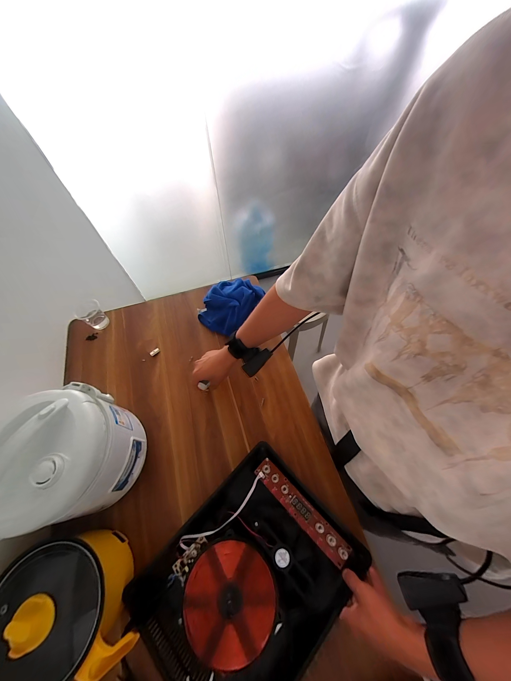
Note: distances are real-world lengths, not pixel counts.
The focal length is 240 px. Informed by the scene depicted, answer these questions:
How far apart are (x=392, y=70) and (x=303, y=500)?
1689 millimetres

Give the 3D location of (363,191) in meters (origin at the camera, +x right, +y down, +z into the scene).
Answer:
(0.106, -0.147, 0.233)

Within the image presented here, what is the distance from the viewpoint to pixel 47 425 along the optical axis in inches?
14.52

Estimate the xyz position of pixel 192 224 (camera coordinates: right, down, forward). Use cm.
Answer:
(-35.5, -65.5, 134.5)

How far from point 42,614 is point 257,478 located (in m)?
0.347

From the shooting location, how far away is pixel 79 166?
955 mm

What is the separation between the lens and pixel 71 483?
14.05 inches

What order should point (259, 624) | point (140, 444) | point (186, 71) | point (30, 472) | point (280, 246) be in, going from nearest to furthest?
point (30, 472), point (259, 624), point (140, 444), point (186, 71), point (280, 246)

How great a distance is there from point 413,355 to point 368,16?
1.359 meters

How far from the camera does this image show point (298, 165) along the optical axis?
124.3 cm

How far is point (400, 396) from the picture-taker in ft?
0.903

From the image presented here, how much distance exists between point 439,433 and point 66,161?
1.488m

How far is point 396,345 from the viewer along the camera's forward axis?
0.796 feet

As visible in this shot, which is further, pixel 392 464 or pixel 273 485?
pixel 273 485

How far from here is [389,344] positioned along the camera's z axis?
25.1cm

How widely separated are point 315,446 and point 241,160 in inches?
53.36

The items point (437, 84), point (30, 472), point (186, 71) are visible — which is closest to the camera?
point (437, 84)

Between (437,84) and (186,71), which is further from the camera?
(186,71)

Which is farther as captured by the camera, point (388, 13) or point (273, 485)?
point (388, 13)

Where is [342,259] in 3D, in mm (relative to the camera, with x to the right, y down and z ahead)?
(106, -99, 289)

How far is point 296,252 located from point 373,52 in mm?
982

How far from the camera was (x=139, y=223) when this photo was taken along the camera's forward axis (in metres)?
1.212

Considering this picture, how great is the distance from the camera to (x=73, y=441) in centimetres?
37.4
